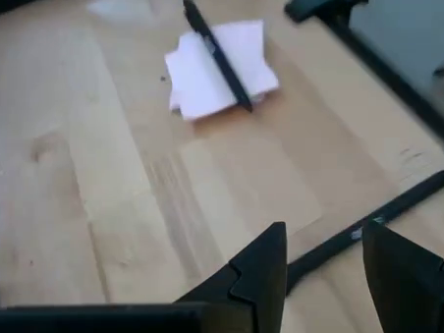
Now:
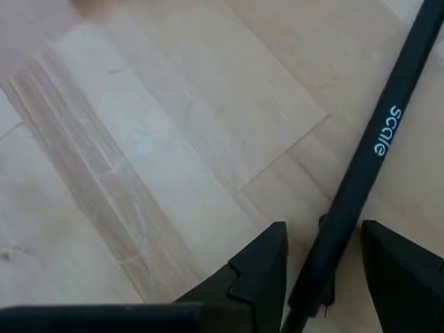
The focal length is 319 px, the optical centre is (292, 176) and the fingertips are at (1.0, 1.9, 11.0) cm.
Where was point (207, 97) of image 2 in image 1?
[256, 193]
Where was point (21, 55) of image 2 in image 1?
[159, 153]
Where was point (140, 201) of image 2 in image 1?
[207, 245]
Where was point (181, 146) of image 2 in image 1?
[237, 217]
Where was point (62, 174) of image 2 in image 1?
[165, 222]
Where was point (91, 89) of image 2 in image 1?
[194, 177]
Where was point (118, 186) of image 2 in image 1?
[196, 233]
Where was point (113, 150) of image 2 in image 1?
[198, 213]
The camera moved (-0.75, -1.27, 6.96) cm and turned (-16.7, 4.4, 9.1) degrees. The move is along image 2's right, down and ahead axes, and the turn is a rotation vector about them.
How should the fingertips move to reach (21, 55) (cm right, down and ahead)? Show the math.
Match in image 1: (159, 153)
Lens distortion: small
Corrected for the turn = (159, 153) rotated by (16.7, -4.4, -9.1) degrees = (110, 79)
Disparity in x = 110 - 21 = 89 px
Pixels from centre = 110 - 292 = -182 px
Depth = (focal length * move right - pixels from centre * move ahead) / disparity = (319 * (-0.75) - (-182) * 6.96) / 89 = (-239.25 - (-1266.72)) / 89 = 1027.47 / 89 = 11.5 cm
Right of the camera = (x - centre x) * depth / focal length = (21 - 292) * 11.5 / 319 = -9.8 cm
Down from the camera = (y - centre y) * depth / focal length = (55 - 176) * 11.5 / 319 = -4.4 cm
Offset = (right, down, depth) - fingertips = (-9.8, -4.4, 11.5) - (1.0, 1.9, 11.0) = (-10.8, -6.3, 0.5) cm
If I closed now, would that point be between the fingertips? no
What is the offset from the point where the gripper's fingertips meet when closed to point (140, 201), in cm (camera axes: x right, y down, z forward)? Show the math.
Match in image 1: (207, 245)
Lens distortion: small
Corrected for the turn = (207, 245) rotated by (16.7, -4.4, -9.1) degrees = (187, 166)
Disparity in x = 187 - 140 = 47 px
Pixels from centre = 187 - 292 = -105 px
Depth = (focal length * move right - pixels from centre * move ahead) / disparity = (319 * (-0.75) - (-105) * 6.96) / 47 = (-239.25 - (-730.8)) / 47 = 491.55 / 47 = 10.5 cm
Right of the camera = (x - centre x) * depth / focal length = (140 - 292) * 10.5 / 319 = -5.0 cm
Down from the camera = (y - centre y) * depth / focal length = (201 - 176) * 10.5 / 319 = 0.8 cm
Offset = (right, down, depth) - fingertips = (-5.0, 0.8, 10.5) - (1.0, 1.9, 11.0) = (-6.0, -1.1, -0.5) cm
If I closed now, would that point be between the fingertips? no
